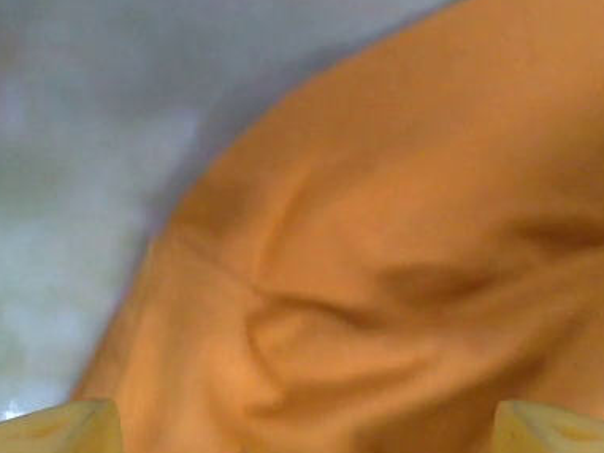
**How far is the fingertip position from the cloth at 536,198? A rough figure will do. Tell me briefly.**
9cm away.

